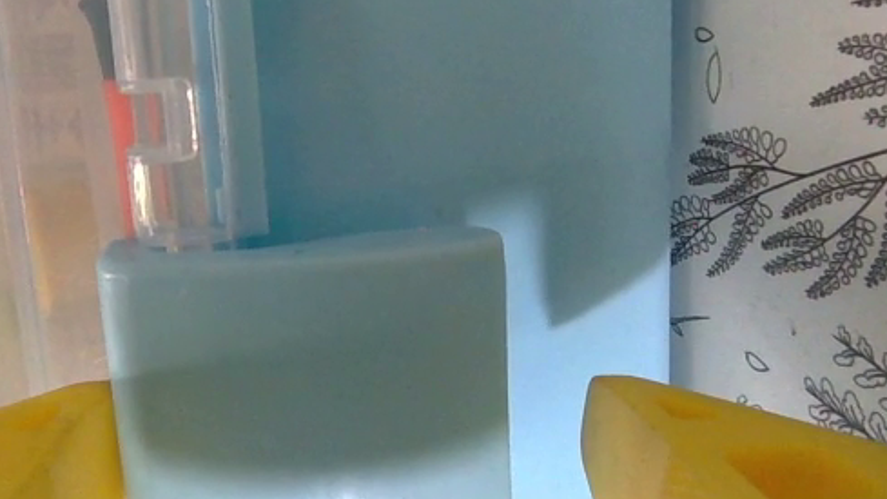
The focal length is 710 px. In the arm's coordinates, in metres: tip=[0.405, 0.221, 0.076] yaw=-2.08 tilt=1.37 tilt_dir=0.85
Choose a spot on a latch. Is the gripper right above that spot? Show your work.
Latch: at (311, 398)
Going straight down, the gripper lands at: (359, 414)
Error right in the picture: about 0.006 m, after correcting for the viewing angle (in raw pixels, the point is left of the landing spot)
Error up in the picture: about 0.007 m
Picture right, in the arm's axes = (cos(yaw), sin(yaw)) = (cos(-2.08), sin(-2.08)) = (-0.487, -0.873)
Picture up, in the arm's axes = (-sin(yaw), cos(yaw)) = (0.873, -0.487)
Move = error right * picture right + error up * picture up = 0.006 * (-0.487, -0.873) + 0.007 * (0.873, -0.487) = (0.003, -0.009) m
Goal = tip + move = (0.405, 0.221) + (0.003, -0.009) = (0.408, 0.212) m
Length of the move = sqrt(0.003^2 + (-0.009)^2) = 0.009 m
Lined up (within 0.02 m)? 0.009 < 0.02, so yes
